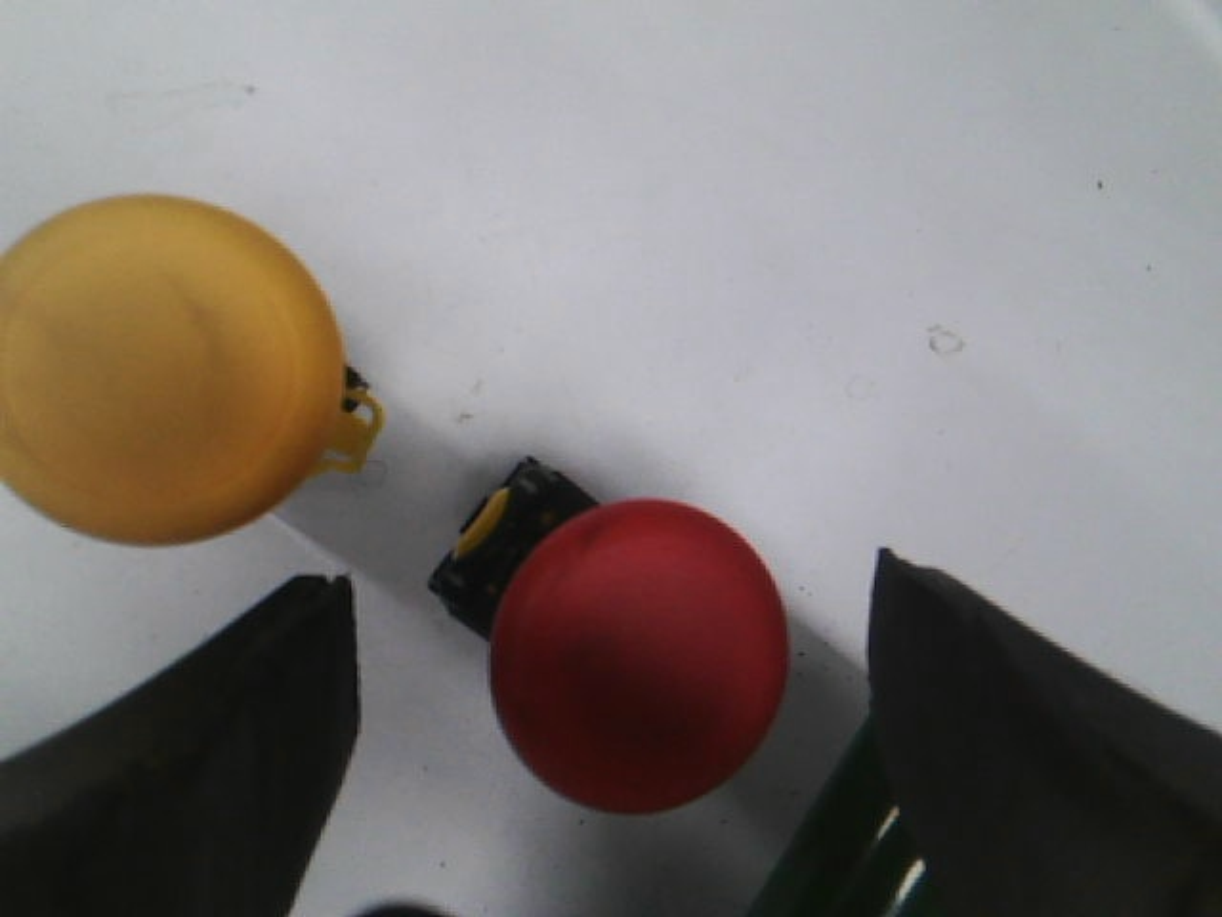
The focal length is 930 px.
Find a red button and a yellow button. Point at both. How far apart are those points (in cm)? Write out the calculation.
Red button: at (642, 644), depth ≈ 11.6 cm
Yellow button: at (172, 352), depth ≈ 10.3 cm
Gap across the image ≈ 6.3 cm
Depth gap = 11.6 − 10.3 = 1.3 cm
Straight-line distance = √(gap across the image² + depth gap²) = √(6.3² + 1.3²) = 6.4 cm
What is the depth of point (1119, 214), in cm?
22.8
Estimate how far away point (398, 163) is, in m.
0.18
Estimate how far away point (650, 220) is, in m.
0.20
